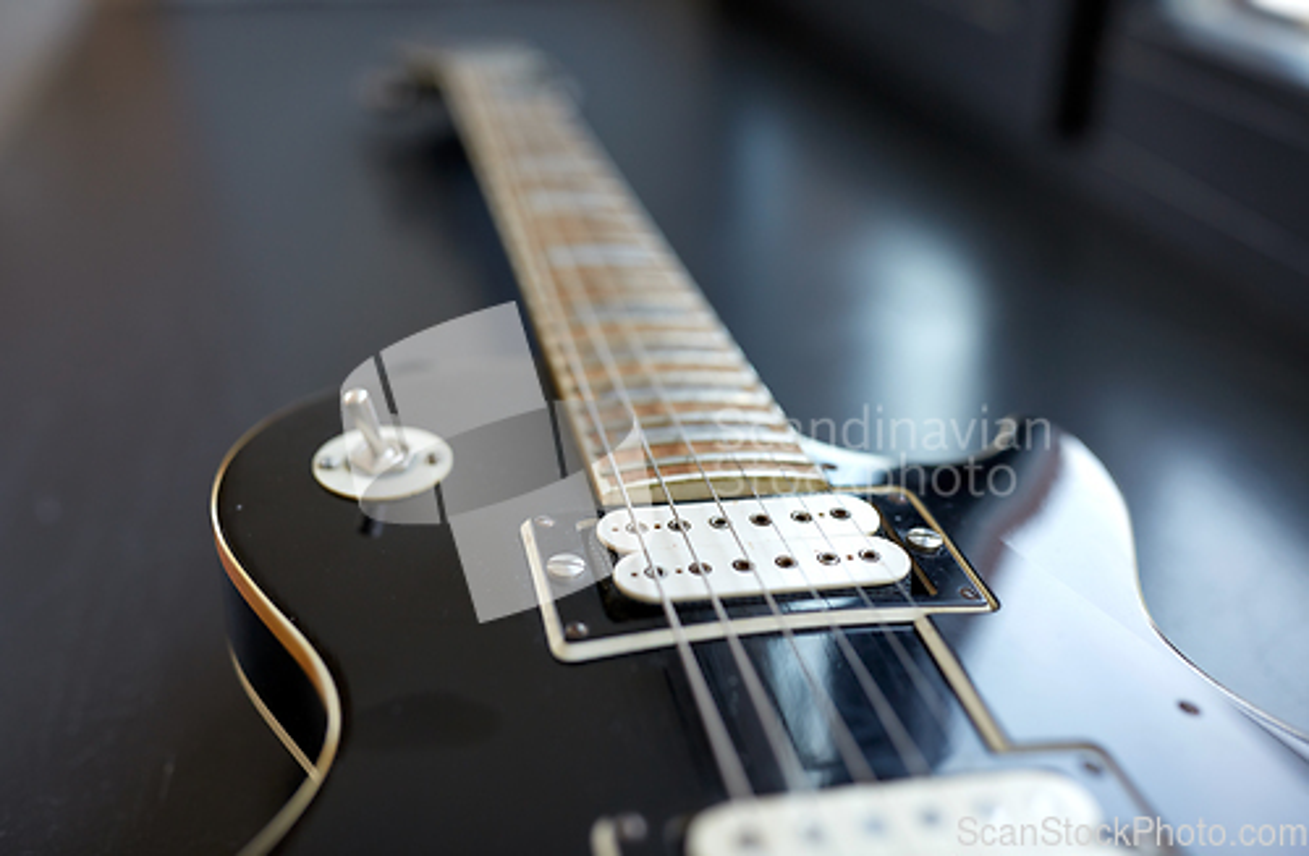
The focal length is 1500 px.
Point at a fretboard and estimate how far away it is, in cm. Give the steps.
Pixel: (616, 304)
Opposite edges: (464, 53), (731, 493)
Size in pixels = √((731 - 464)² + (493 - 53)²) = 515 px
True size ≈ 22.0 cm
Depth = focal length × true size / size in pixels = 1500 × 22.0 / 515 = 64.1 cm
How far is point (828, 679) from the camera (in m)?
0.412
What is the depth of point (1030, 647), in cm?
42.3
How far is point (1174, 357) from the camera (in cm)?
69.5
